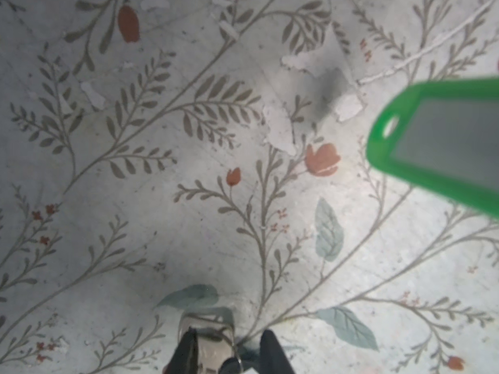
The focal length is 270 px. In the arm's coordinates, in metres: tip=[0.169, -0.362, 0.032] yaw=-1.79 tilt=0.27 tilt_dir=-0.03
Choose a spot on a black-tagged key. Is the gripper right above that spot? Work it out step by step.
Black-tagged key: at (207, 372)
Where the gripper would land: (226, 311)
Error right in the image ≈ -0.008 m
Error up in the image ≈ -0.020 m
Image right, in the arm's axes = (cos(yaw), sin(yaw)) = (cos(-1.79), sin(-1.79)) = (-0.217, -0.976)
Image up, in the arm's axes = (-sin(yaw), cos(yaw)) = (0.976, -0.217)
Move = error right × image right + error up × image up = -0.008 × (-0.217, -0.976) + (-0.020) × (0.976, -0.217) = (-0.018, 0.012) m
Goal = tip + move = (0.169, -0.362) + (-0.018, 0.012) = (0.151, -0.350) m
Length of the move = √((-0.018)² + 0.012²) = 0.022 m
Lined up (within 0.02 m)? 0.022 ≥ 0.02, so no
